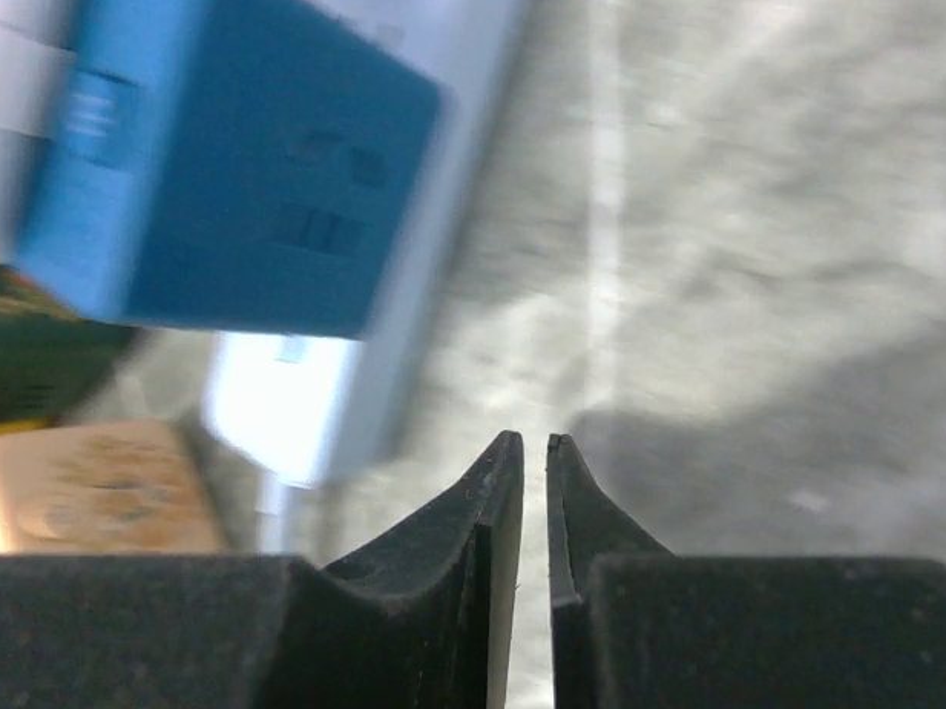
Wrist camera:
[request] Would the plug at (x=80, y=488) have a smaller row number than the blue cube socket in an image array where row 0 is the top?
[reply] no
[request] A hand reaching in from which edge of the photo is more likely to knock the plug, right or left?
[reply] left
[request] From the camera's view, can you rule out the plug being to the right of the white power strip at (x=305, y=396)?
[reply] yes
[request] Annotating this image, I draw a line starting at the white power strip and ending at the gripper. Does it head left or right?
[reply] right
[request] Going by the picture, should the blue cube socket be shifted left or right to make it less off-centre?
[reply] right
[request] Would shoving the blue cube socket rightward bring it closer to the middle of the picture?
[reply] yes
